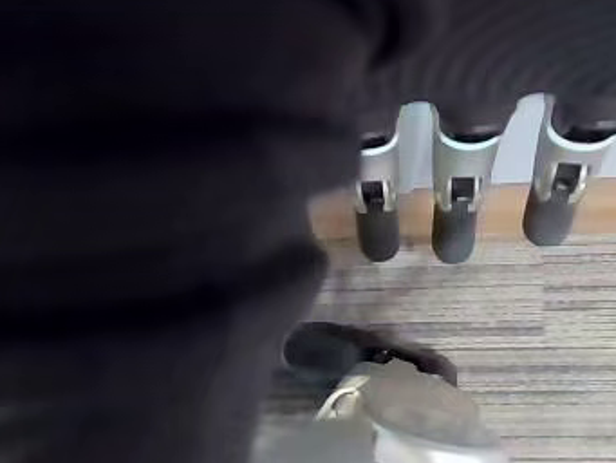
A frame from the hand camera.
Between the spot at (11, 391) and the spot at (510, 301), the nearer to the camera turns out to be the spot at (11, 391).
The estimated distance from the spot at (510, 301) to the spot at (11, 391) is 60.2 cm.
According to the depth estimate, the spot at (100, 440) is 7.0 cm from the camera.
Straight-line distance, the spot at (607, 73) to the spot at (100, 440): 9.4 cm.
